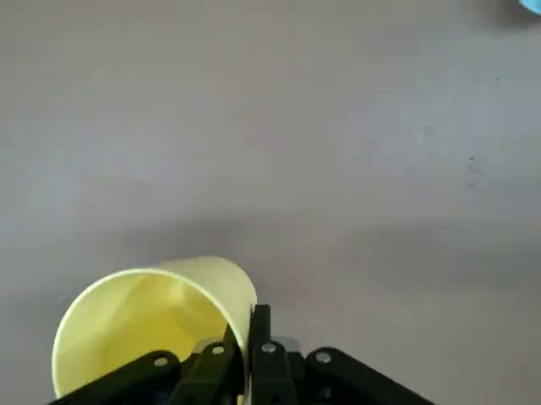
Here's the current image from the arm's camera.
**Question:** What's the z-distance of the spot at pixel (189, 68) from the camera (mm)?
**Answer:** 370 mm

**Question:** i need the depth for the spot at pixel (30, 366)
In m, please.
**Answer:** 0.436 m

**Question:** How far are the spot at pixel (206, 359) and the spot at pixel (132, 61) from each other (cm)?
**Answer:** 37.8 cm

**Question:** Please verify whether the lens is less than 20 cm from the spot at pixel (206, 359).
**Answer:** yes

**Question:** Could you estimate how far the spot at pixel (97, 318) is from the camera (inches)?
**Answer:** 5.8 in

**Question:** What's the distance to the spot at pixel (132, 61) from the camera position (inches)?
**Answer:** 14.9 in

